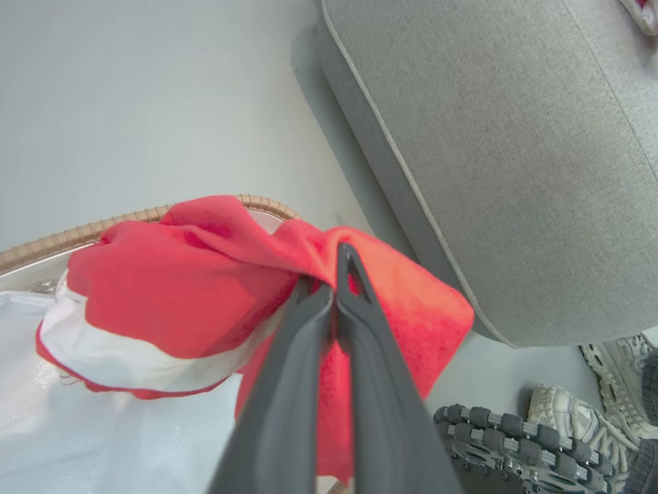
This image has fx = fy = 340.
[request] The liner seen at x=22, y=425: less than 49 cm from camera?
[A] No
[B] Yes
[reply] B
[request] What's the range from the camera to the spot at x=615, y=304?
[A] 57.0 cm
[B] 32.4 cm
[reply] B
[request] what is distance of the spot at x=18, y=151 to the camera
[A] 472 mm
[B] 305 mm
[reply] B
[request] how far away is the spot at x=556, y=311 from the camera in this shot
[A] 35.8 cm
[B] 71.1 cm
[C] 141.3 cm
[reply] A
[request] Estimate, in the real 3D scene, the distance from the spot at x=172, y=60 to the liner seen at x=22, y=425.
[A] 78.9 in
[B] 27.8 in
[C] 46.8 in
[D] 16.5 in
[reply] D
